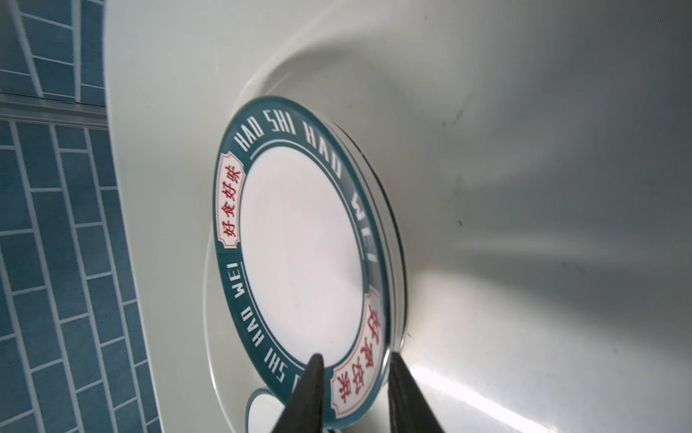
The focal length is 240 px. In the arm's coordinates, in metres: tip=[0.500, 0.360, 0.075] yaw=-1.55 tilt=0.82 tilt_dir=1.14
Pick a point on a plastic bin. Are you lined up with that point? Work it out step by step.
Plastic bin: at (468, 292)
Spot straight below the gripper: (378, 343)
Error right in the image ≈ 0.027 m
Error up in the image ≈ 0.020 m
Image right, in the arm's axes = (cos(yaw), sin(yaw)) = (cos(-1.55), sin(-1.55)) = (0.021, -1.000)
Image up, in the arm's axes = (-sin(yaw), cos(yaw)) = (1.000, 0.021)
Move = error right × image right + error up × image up = 0.027 × (0.021, -1.000) + 0.020 × (1.000, 0.021) = (0.021, -0.027) m
New position = tip + move = (0.500, 0.360) + (0.021, -0.027) = (0.521, 0.333) m
Length of the move = √(0.021² + (-0.027)²) = 0.034 m
Lined up (within 0.02 m)? 0.034 ≥ 0.02, so no
